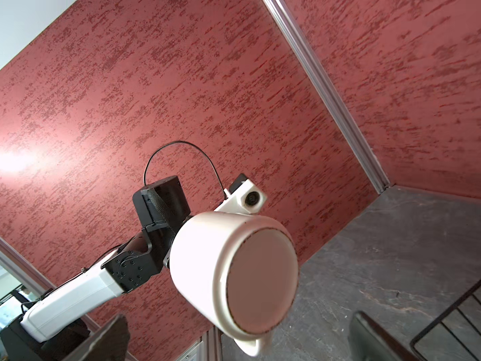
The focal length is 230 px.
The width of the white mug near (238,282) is 10.4 cm.
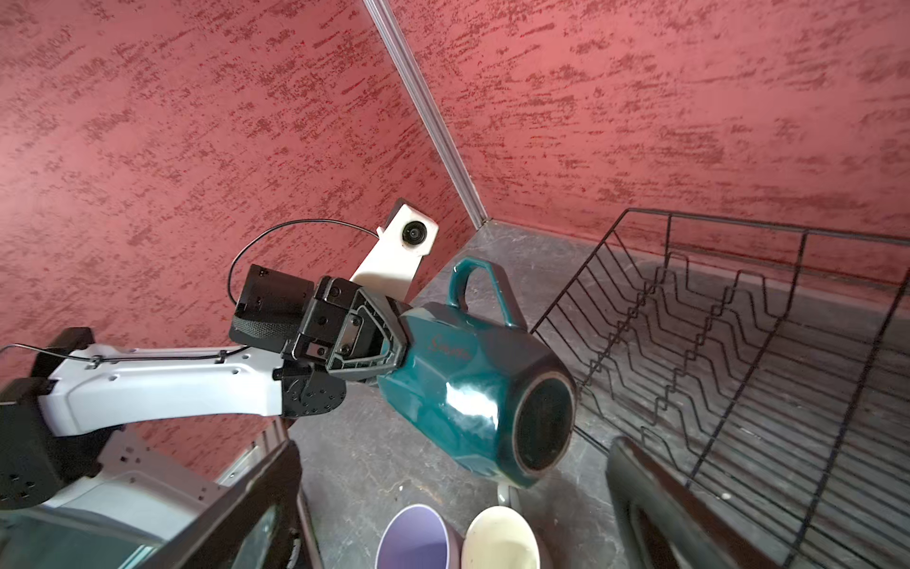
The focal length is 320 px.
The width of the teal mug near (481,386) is 7.6 cm.
